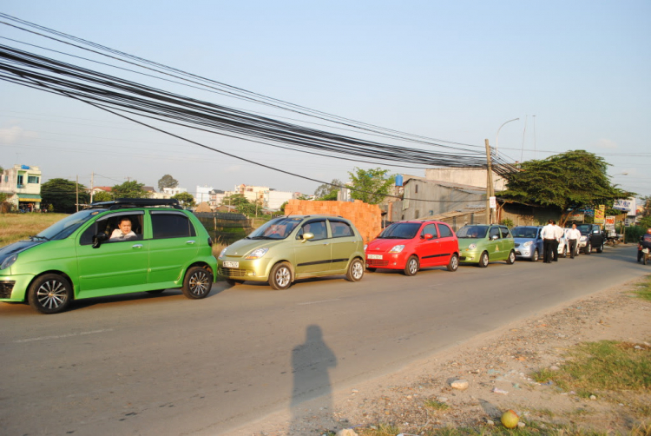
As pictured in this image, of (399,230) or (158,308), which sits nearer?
(158,308)

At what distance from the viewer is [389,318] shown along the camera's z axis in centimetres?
870

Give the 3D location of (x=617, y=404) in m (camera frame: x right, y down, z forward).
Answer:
(2.70, 1.72, 4.59)

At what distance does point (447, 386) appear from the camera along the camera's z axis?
517cm

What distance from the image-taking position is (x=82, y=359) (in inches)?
223

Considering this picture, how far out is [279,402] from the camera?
4684 mm

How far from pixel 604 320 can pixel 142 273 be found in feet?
27.0

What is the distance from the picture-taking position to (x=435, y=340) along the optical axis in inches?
287

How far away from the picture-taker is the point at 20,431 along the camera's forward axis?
12.5 ft

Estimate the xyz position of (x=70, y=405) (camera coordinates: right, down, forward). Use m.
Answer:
(-2.23, 1.64, 4.36)

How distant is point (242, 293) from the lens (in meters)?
11.0

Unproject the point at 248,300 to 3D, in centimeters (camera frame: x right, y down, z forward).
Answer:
(-154, 166, 997)

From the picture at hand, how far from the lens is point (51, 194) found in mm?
70938

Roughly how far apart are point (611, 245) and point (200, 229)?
158 feet

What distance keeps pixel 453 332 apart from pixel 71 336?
18.2 ft

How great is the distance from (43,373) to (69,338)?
1.43 meters

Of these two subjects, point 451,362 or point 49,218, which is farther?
point 49,218

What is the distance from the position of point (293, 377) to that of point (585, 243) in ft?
103

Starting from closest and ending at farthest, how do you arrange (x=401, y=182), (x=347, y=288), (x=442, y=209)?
1. (x=347, y=288)
2. (x=442, y=209)
3. (x=401, y=182)

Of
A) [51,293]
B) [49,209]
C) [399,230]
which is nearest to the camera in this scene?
[51,293]

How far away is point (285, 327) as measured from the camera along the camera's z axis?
7617mm

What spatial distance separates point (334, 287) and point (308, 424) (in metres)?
8.29

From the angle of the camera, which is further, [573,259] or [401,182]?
[401,182]
